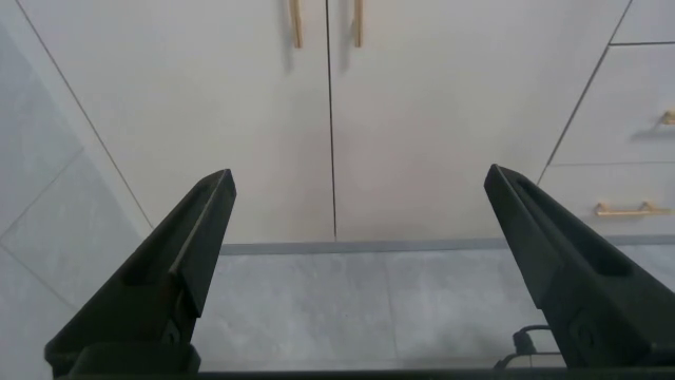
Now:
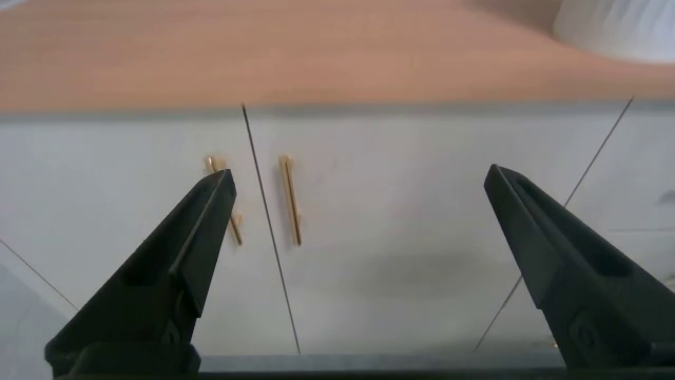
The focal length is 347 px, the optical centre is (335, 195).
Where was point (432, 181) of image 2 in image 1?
out of view
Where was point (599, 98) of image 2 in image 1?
out of view
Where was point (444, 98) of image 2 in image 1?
out of view
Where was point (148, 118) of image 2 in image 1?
out of view
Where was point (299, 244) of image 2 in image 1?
[359, 46]
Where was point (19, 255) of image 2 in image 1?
[68, 82]
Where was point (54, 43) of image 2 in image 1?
out of view
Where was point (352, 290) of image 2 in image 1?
[399, 138]
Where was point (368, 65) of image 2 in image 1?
out of view
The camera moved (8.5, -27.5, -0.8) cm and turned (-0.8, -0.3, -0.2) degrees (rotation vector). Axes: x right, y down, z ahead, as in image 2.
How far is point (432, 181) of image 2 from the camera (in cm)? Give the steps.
Same point in image 1: out of view, so can't triangulate
Depth by eye ≈ 41.7 cm
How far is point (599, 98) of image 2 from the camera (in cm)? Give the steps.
Same point in image 1: out of view, so can't triangulate
Depth by eye ≈ 32.6 cm
